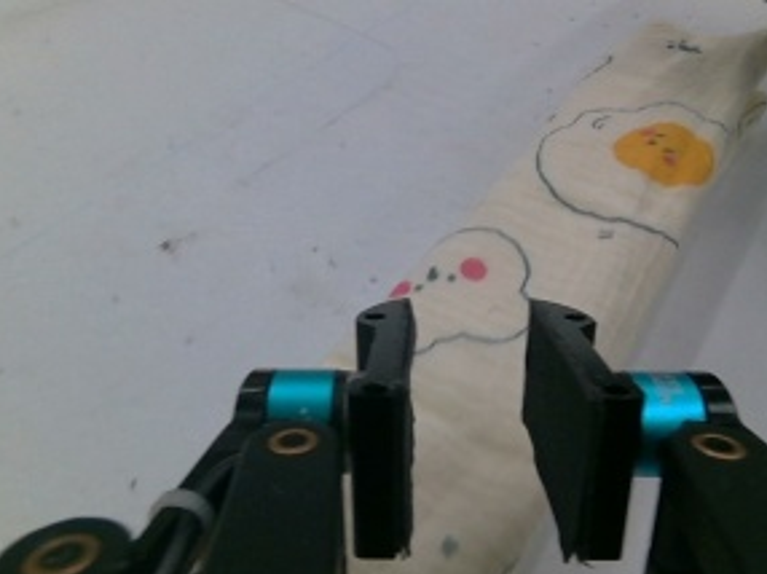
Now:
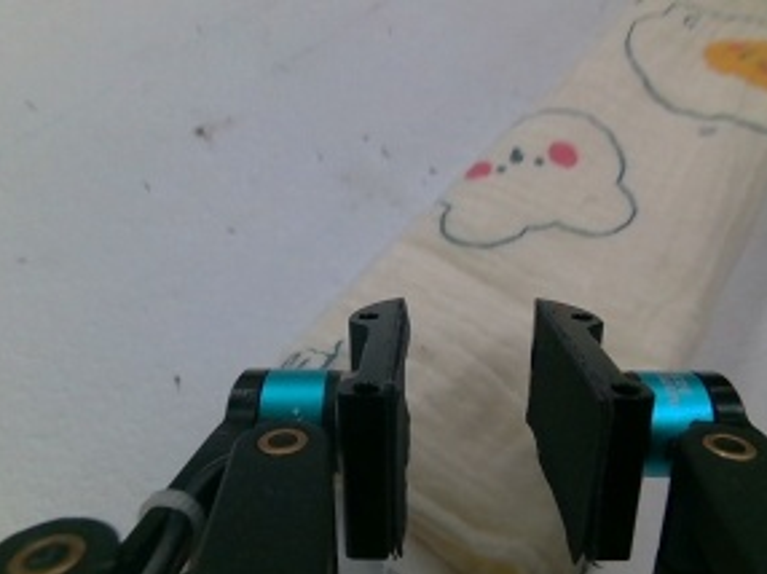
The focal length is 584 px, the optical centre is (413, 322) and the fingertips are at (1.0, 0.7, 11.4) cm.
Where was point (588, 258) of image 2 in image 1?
[490, 363]
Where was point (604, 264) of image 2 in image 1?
[504, 367]
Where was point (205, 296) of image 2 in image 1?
[162, 403]
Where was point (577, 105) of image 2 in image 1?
[489, 223]
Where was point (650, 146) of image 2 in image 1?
[552, 252]
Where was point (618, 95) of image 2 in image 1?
[526, 207]
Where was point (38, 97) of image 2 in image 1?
[22, 214]
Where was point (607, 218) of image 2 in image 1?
[509, 325]
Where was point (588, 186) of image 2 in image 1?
[494, 297]
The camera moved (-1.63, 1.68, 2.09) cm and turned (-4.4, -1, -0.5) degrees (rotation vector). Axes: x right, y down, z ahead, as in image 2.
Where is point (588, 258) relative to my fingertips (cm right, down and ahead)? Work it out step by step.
Same point in image 1: (490, 363)
Lens distortion: small
Corrected for the turn = (490, 363) rotated by (4.4, 1, 0.5) degrees = (500, 319)
Parallax in x = 500 - 588 = -88 px
Pixels from centre = 500 - 413 = 87 px
Depth = (focal length * move right - pixels from centre * move ahead) / parallax = (584 * (-1.63) - 87 * 2.09) / (-88) = (-951.92 - 181.83) / (-88) = -1133.75 / (-88) = 12.9 cm
Right of the camera = (x - centre x) * depth / focal length = (588 - 413) * 12.9 / 584 = 3.9 cm
Down from the camera = (y - centre y) * depth / focal length = (258 - 322) * 12.9 / 584 = -1.4 cm
From the fingertips = (right, down, depth) - fingertips = (3.9, -1.4, 12.9) - (1.0, 0.7, 11.4) = (2.9, -2.1, 1.5) cm
Is that point where the fingertips would close? no
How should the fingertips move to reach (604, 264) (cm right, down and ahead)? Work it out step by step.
Same point in image 1: (504, 367)
Lens distortion: small
Corrected for the turn = (504, 367) rotated by (4.4, 1, 0.5) degrees = (514, 323)
Parallax in x = 514 - 604 = -90 px
Pixels from centre = 514 - 413 = 101 px
Depth = (focal length * move right - pixels from centre * move ahead) / parallax = (584 * (-1.63) - 101 * 2.09) / (-90) = (-951.92 - 211.09) / (-90) = -1163.01 / (-90) = 12.9 cm
Right of the camera = (x - centre x) * depth / focal length = (604 - 413) * 12.9 / 584 = 4.2 cm
Down from the camera = (y - centre y) * depth / focal length = (264 - 322) * 12.9 / 584 = -1.3 cm
From the fingertips = (right, down, depth) - fingertips = (4.2, -1.3, 12.9) - (1.0, 0.7, 11.4) = (3.2, -2.0, 1.5) cm
Is that point where the fingertips would close? no
